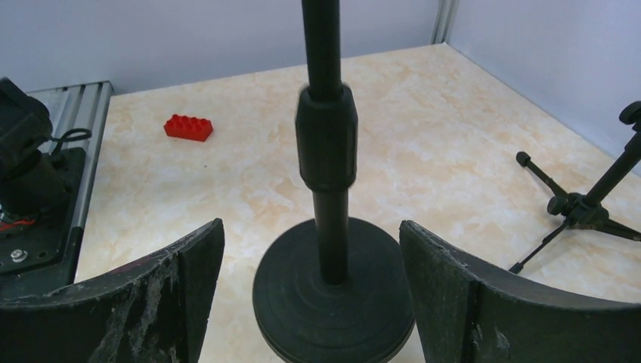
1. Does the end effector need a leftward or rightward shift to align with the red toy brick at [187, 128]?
left
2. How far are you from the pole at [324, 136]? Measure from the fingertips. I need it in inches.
about 2.0 in
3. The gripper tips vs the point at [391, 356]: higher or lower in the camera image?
higher
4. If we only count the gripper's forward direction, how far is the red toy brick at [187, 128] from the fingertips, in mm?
about 298 mm
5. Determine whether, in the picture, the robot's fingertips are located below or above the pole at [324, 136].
below
